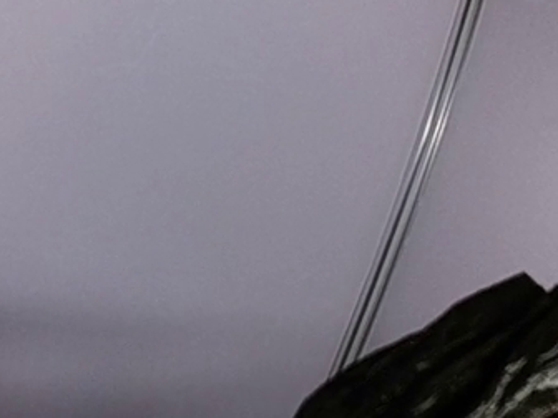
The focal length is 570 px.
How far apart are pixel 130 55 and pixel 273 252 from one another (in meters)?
0.343

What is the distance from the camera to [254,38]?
0.592 metres

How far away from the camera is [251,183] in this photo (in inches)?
26.18

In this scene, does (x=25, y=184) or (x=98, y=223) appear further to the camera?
(x=98, y=223)

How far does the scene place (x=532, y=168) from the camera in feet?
2.685

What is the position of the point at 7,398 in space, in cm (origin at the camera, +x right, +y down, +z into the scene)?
(-27.5, 19.8, 51.3)

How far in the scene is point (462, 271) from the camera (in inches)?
34.41

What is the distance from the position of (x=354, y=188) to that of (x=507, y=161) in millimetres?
255

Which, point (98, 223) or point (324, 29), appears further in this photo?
point (324, 29)

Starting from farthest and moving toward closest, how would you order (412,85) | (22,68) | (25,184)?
1. (412,85)
2. (25,184)
3. (22,68)

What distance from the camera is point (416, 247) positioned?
929mm

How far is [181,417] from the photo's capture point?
2.372 feet

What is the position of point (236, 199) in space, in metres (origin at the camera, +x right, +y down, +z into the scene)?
(-0.049, -0.011, 0.657)

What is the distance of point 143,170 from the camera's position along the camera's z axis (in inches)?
21.53

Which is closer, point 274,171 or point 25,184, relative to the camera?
point 25,184

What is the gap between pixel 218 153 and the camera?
61.1cm

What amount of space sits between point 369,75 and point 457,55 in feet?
0.758

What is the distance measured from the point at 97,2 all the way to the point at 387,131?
1.695ft

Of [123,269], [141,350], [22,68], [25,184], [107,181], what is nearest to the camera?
[22,68]

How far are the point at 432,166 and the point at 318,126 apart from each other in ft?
0.966

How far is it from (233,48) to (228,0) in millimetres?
52

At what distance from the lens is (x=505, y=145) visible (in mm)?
849

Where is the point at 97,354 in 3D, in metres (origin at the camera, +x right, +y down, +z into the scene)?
(-0.197, 0.160, 0.582)
